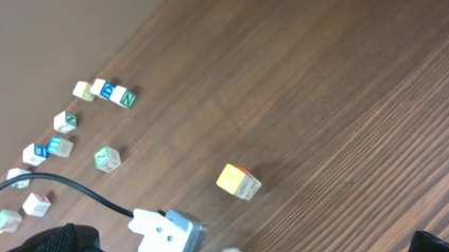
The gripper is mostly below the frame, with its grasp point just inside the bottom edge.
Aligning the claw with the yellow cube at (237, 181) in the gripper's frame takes 0.3 inches left and 6.7 inches down.
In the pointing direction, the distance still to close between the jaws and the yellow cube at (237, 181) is 11.0 inches.
